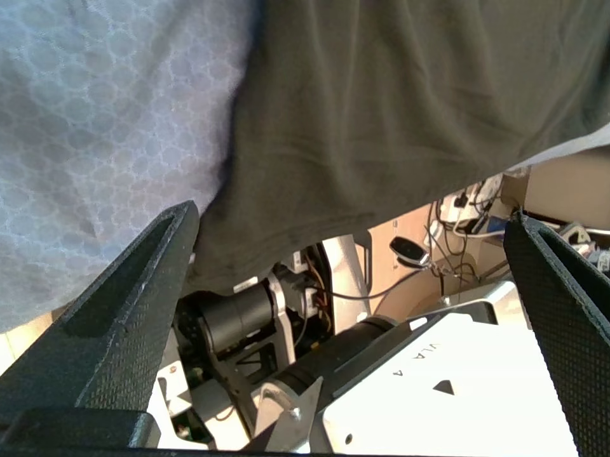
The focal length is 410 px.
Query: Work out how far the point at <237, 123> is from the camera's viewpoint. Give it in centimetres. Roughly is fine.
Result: 16
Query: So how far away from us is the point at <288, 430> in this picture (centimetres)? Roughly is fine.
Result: 32
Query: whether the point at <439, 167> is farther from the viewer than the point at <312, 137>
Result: Yes
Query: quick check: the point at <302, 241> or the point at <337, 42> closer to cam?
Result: point at <337, 42>
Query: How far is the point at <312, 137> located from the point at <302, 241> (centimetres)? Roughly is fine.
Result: 7
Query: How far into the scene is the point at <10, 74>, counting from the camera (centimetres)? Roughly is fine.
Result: 12
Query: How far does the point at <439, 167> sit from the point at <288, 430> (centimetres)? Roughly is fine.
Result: 22
